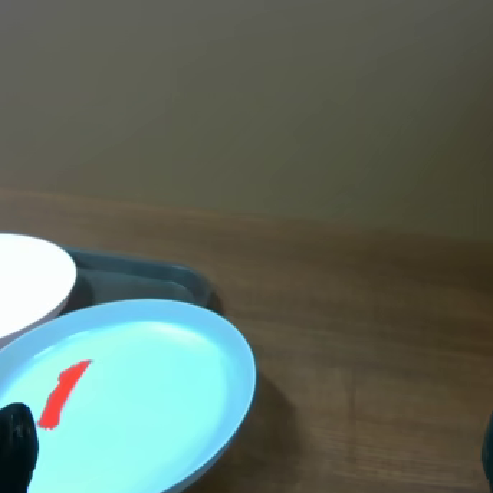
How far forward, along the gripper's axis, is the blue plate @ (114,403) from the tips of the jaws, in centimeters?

16.5 cm

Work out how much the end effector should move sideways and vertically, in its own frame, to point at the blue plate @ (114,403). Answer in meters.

Left 0.097 m, then down 0.142 m

